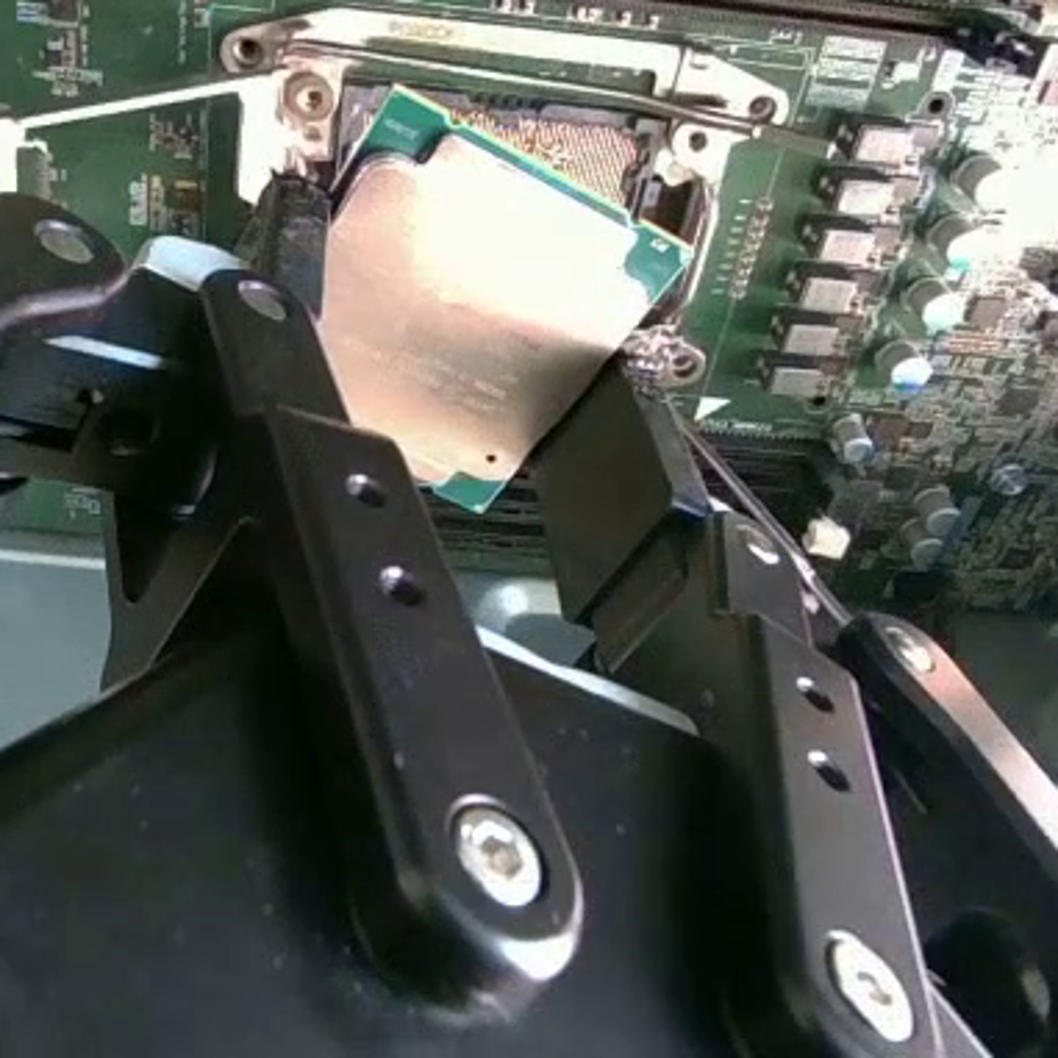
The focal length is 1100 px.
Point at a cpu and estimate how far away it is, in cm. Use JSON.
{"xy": [481, 315], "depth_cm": 14.6}
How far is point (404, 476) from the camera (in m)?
0.090
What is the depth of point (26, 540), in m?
0.259
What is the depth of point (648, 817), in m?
0.079
